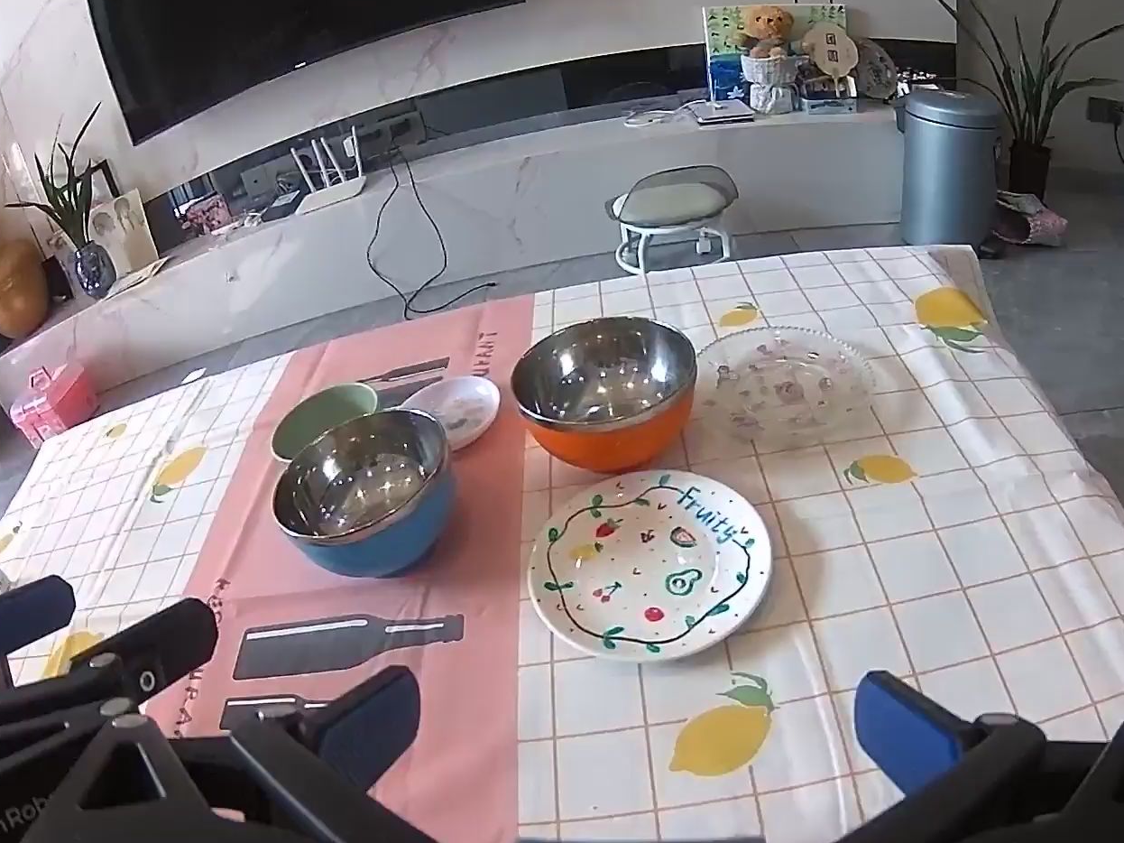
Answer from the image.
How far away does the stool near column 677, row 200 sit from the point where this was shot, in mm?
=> 1312 millimetres
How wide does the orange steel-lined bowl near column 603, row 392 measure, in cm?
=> 12.3 centimetres
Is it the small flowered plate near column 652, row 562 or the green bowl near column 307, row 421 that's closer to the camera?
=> The small flowered plate
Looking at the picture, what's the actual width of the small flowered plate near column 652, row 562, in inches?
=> 5.8 inches
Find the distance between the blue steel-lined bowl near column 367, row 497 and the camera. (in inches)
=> 17.2 inches
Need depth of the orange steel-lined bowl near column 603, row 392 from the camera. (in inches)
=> 18.8 inches
